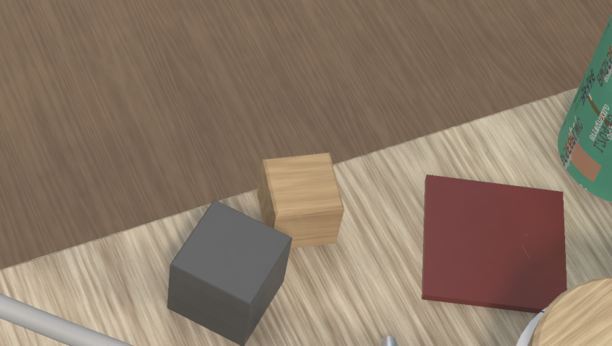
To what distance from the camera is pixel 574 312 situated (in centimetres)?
53.4

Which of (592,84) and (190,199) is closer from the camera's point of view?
(592,84)

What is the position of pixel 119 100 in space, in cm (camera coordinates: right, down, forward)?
(-24.2, -9.4, 180.1)

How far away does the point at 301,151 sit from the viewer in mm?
1787

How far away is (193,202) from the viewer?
1.724 m

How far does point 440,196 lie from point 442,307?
0.202ft

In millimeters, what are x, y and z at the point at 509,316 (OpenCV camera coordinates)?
(99, 69, 672)

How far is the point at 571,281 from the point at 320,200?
5.29 inches

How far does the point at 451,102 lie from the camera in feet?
6.108

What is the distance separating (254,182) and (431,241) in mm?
1074

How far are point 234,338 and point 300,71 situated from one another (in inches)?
48.78

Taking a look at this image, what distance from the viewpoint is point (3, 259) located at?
164.8 centimetres

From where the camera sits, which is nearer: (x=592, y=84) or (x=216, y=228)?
(x=216, y=228)

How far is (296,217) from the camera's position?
25.78 inches

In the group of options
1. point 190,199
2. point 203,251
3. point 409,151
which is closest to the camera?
point 203,251

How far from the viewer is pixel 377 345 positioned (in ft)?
2.147

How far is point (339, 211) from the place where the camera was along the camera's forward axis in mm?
658

